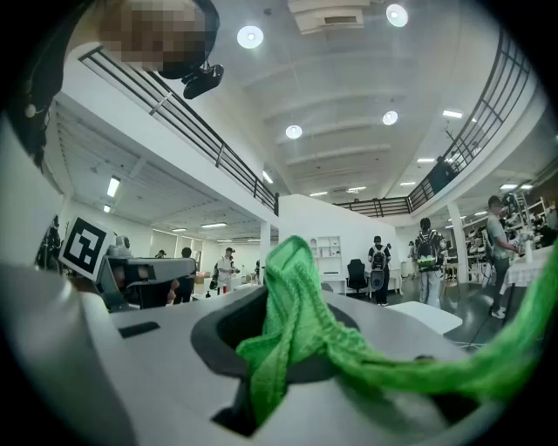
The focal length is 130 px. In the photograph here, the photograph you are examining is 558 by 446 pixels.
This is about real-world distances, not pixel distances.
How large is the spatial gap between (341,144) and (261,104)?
10.341 ft

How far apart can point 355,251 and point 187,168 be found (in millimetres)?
4125

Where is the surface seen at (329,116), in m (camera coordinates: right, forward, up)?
(1.606, 3.321, 3.288)

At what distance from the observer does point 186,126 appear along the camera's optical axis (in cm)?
162.0

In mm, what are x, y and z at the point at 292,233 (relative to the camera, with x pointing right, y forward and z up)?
(448, 4011, -382)

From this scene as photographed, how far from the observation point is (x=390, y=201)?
13.992ft

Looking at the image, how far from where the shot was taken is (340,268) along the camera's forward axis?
3209 mm

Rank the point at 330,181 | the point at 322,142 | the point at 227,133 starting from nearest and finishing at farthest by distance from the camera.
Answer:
the point at 227,133 < the point at 322,142 < the point at 330,181

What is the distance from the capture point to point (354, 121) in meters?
3.297

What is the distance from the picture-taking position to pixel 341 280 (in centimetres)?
300.7

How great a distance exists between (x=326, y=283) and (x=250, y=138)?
4.100 meters

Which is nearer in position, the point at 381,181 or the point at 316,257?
the point at 316,257

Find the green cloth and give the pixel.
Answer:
[302,326]

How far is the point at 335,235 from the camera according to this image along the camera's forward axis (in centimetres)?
351.0

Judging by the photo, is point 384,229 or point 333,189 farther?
point 333,189

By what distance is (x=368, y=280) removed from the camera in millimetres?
2754

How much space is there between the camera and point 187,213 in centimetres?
346.7

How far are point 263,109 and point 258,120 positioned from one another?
405 mm
